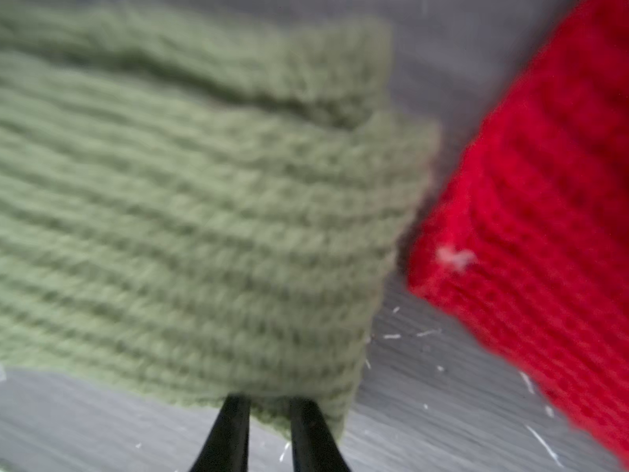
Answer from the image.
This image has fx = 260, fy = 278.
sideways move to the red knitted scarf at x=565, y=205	61 mm to the right
